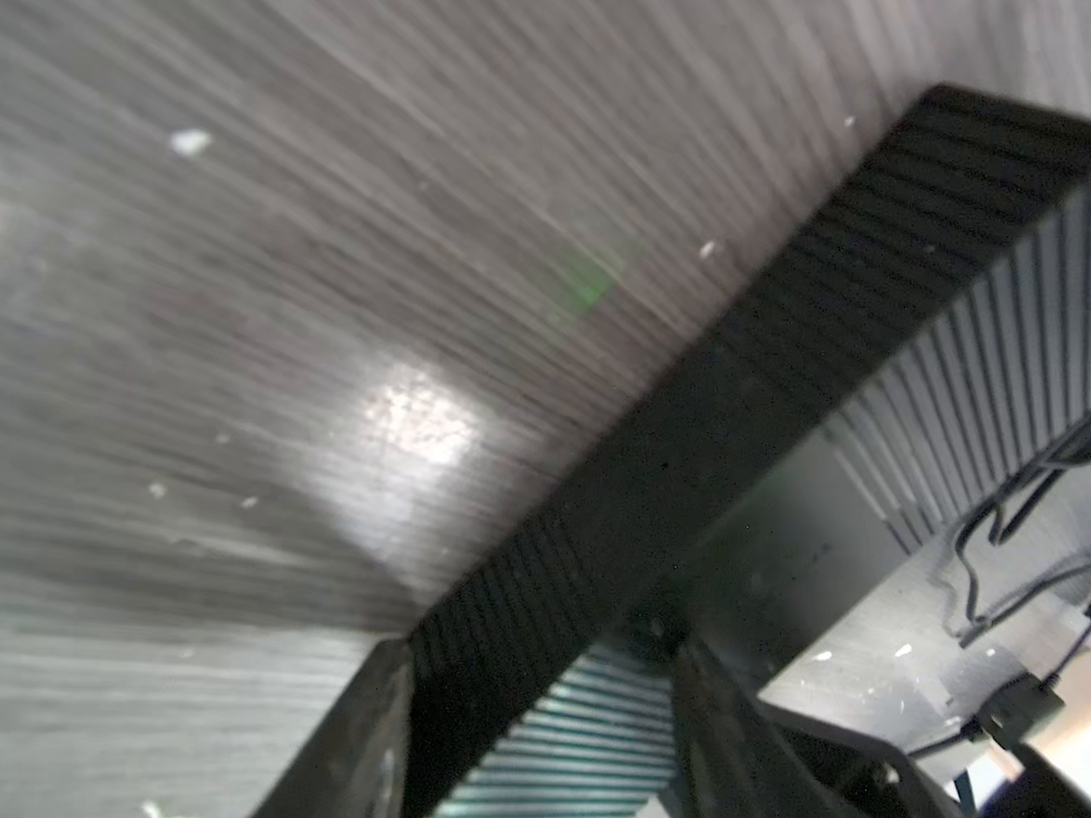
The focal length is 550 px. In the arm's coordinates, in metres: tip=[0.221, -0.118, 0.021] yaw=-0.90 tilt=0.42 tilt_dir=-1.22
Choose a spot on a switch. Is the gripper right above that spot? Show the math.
Switch: pixel (624, 506)
Going straight down, the gripper lands at: (532, 679)
Error right in the image ≈ 0.018 m
Error up in the image ≈ 0.028 m
Image right, in the arm's axes = (cos(yaw), sin(yaw)) = (cos(-0.90), sin(-0.90)) = (0.622, -0.783)
Image up, in the arm's axes = (-sin(yaw), cos(yaw)) = (0.783, 0.622)
Move = error right · image right + error up · image up = 0.018 · (0.622, -0.783) + 0.028 · (0.783, 0.622) = (0.033, 0.003) m
Goal = tip + move = (0.221, -0.118) + (0.033, 0.003) = (0.254, -0.115) m
Length of the move = √(0.033² + 0.003²) = 0.033 m
Lined up (within 0.02 m)? 0.033 ≥ 0.02, so no
